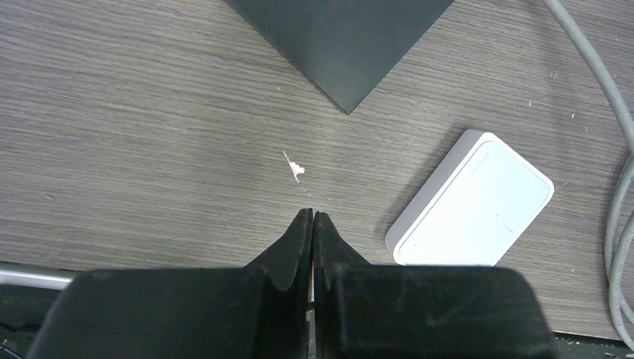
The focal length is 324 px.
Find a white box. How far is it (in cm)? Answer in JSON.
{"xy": [471, 202], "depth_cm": 21.0}
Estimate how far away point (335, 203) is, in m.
0.226
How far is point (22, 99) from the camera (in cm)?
19.3
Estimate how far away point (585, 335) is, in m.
0.275
